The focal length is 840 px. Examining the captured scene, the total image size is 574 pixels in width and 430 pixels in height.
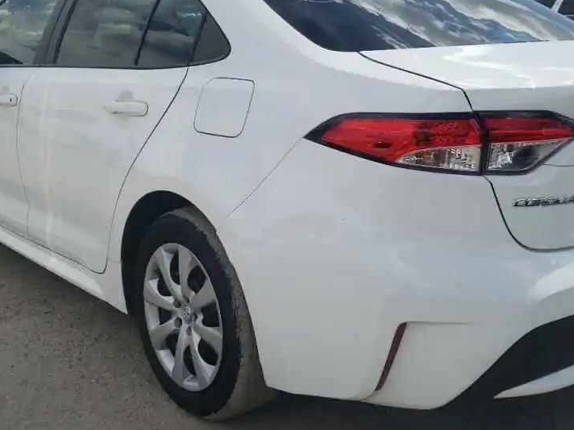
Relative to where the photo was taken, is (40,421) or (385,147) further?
(40,421)

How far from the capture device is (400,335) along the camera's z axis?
226 cm

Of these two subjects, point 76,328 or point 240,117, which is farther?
point 76,328

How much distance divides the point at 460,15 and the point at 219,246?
3.91 feet

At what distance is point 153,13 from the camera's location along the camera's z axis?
318 centimetres

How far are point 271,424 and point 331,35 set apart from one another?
1.37 meters

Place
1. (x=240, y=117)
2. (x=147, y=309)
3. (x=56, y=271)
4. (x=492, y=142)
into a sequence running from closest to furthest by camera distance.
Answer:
(x=492, y=142) → (x=240, y=117) → (x=147, y=309) → (x=56, y=271)

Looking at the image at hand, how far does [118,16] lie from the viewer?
3361 millimetres

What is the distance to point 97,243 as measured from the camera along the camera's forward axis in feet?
10.9

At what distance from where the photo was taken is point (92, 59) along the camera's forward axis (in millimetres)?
3422

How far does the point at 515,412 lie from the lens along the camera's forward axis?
3043 millimetres

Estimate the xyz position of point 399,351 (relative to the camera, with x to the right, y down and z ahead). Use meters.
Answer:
(0.31, 0.37, 2.29)

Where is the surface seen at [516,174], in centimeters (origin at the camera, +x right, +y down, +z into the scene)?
(62, -11, 225)

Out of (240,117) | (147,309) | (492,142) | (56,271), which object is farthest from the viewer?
(56,271)

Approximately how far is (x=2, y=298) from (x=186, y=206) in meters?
1.71

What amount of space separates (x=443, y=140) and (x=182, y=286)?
1128 millimetres

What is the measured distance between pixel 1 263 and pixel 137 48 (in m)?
1.97

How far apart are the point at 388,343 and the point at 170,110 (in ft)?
3.79

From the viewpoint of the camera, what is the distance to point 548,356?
91.3 inches

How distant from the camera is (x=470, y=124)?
2204 millimetres

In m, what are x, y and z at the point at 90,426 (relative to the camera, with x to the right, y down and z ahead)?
(-0.69, 0.75, 2.97)

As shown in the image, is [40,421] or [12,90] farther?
[12,90]

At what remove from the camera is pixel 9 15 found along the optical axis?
13.8 ft
